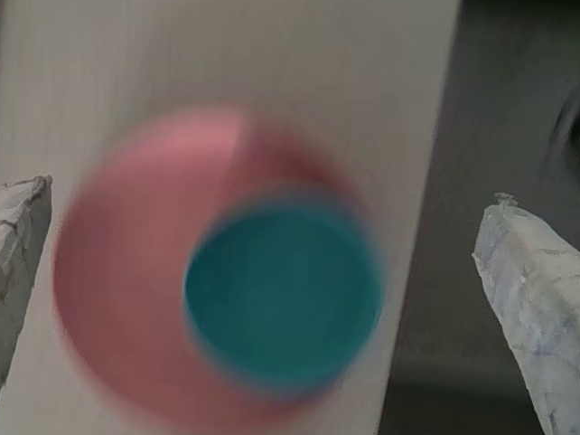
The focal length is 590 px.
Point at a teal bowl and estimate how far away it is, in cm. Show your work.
Location: (285, 278)
Endpoints: (196, 339), (374, 250)
Span in pixels = sqrt((374 - 196)^2 + (339 - 250)^2) = 199 px
Real span ≈ 12.1 cm
Distance from the camera = focal length * real span / span in pixels = 590 * 12.1 / 199 = 35.9 cm
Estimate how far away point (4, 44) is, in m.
0.36
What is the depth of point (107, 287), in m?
0.37
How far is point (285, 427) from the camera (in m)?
0.39
